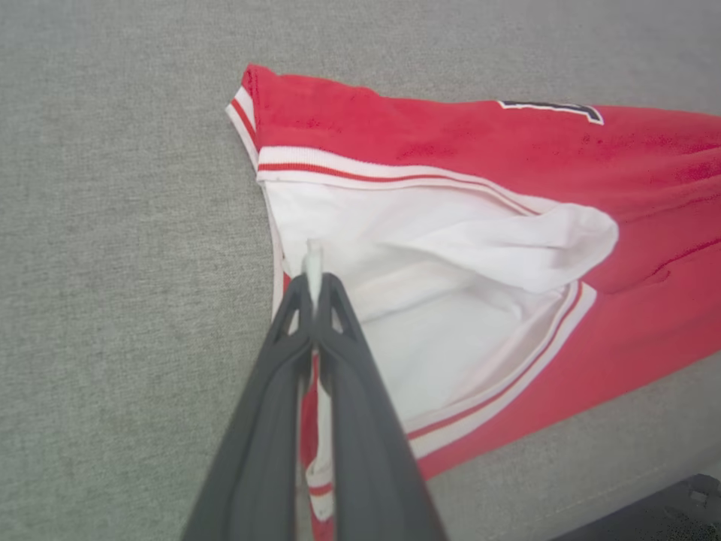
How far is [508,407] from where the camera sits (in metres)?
0.176

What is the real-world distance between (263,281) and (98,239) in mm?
78

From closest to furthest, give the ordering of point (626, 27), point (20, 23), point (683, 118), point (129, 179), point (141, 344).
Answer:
point (141, 344) < point (129, 179) < point (20, 23) < point (683, 118) < point (626, 27)

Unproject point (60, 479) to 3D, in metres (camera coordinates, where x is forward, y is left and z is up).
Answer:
(0.129, 0.114, -0.080)

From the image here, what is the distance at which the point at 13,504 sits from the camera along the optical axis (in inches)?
4.85

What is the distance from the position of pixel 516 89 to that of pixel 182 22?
0.218 m

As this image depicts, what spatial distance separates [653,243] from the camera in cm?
22.5

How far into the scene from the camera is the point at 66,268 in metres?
0.150

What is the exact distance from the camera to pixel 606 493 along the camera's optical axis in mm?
186

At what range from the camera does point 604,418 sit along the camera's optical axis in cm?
19.3

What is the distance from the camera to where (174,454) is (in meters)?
0.141

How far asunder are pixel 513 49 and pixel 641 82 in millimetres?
105

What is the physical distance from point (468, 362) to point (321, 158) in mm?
120

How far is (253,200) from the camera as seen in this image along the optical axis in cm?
17.9

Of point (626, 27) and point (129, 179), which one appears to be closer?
point (129, 179)

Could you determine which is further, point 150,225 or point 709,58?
point 709,58

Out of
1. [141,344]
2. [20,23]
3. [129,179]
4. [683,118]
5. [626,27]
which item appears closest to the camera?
[141,344]

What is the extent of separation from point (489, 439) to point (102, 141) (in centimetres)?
23.7

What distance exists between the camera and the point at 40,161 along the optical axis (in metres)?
0.163

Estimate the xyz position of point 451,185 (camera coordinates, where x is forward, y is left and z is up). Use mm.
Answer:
(196, -47, 45)

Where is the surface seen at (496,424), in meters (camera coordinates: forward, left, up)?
(0.174, -0.062, -0.070)

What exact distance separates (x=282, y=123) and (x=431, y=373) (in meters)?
0.141

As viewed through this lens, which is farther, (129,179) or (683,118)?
(683,118)
